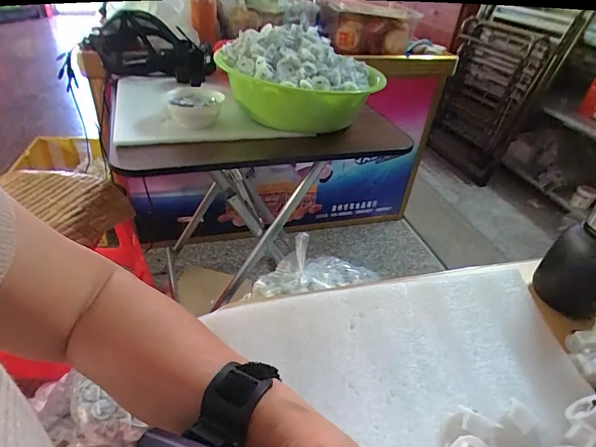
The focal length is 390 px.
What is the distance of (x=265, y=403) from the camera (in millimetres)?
243

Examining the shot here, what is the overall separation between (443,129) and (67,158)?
75.55 inches

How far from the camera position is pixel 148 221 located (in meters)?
1.375

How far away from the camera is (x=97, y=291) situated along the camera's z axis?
30.5cm

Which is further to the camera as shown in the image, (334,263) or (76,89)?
(76,89)

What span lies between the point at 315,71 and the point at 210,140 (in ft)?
0.774

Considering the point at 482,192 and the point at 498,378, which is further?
the point at 482,192

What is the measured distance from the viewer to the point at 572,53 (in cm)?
191.9

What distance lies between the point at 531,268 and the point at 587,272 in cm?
7.3

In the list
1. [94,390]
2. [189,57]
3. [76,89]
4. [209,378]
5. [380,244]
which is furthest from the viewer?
[380,244]

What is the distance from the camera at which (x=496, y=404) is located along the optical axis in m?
0.321

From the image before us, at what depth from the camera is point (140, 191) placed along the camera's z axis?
49.85 inches

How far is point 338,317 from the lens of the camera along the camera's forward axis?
35.8 centimetres

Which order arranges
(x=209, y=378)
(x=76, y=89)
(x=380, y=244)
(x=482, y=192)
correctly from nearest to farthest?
(x=209, y=378), (x=76, y=89), (x=380, y=244), (x=482, y=192)

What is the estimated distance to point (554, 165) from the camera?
1926 mm

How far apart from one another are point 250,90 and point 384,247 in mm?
1061

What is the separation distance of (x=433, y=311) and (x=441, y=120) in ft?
6.550

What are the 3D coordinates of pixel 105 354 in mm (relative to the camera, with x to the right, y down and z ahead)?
(-140, 95, 281)

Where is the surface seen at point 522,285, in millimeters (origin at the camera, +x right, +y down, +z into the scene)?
(237, 66, 407)

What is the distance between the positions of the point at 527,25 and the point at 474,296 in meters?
2.158

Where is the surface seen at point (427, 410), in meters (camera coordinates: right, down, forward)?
(0.104, 0.151, 0.311)

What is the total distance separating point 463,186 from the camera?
6.620 ft

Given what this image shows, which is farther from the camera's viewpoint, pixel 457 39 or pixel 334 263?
pixel 457 39
